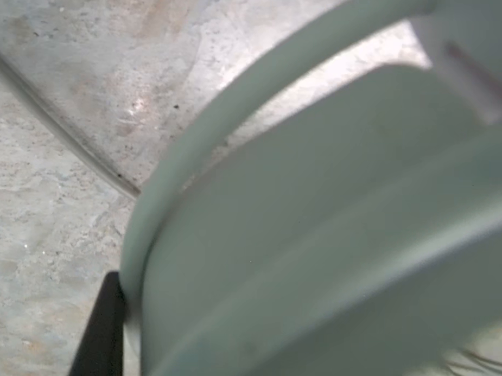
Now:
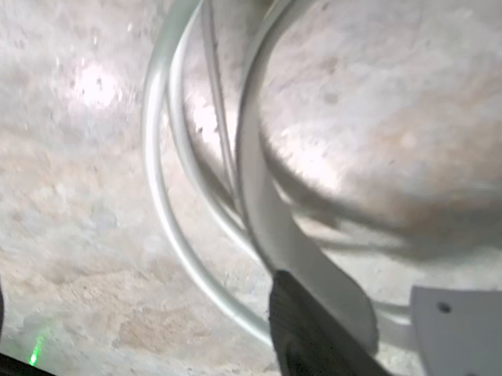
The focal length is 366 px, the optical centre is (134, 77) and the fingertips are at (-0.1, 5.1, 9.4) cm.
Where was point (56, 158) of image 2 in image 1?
[78, 301]
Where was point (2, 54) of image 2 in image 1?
out of view
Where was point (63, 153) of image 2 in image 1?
[80, 296]
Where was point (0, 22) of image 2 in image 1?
out of view
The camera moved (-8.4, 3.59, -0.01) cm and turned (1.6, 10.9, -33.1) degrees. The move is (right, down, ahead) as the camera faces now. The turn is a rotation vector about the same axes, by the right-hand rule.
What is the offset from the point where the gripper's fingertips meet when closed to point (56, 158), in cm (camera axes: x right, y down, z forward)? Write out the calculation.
In image 1: (78, 301)
Lens distortion: small
Corrected for the turn = (78, 301) rotated by (-1.6, -10.9, 33.1) degrees = (-125, 239)
Disparity in x = -125 - 56 = -181 px
Pixels from centre = -125 - 134 = -259 px
Depth = (focal length · move right - pixels from centre · move ahead) / disparity = (366 · (-8.4) - (-259) · (-0.01)) / (-181) = (-3074.4 - 2.59) / (-181) = -3076.99 / (-181) = 17.0 cm
Right of the camera ≈ -3.6 cm
Down from the camera ≈ 3.5 cm
From the fingertips = (right, down, depth) - fingertips = (-3.6, 3.5, 17.0) - (-0.1, 5.1, 9.4) = (-3.5, -1.6, 7.6) cm
Between the fingers? no
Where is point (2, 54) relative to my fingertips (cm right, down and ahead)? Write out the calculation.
In image 1: out of view, so can't triangulate
Estimated depth ≈ 16.2 cm
Right of the camera = (x - centre x) · depth / focal length = (2 - 134) · 16.2 / 366 = -5.8 cm
Down from the camera = (y - centre y) · depth / focal length = (54 - 77) · 16.2 / 366 = -1.0 cm
From the fingertips = (right, down, depth) - fingertips = (-5.8, -1.0, 16.2) - (-0.1, 5.1, 9.4) = (-5.7, -6.1, 6.8) cm
Between the fingers? no
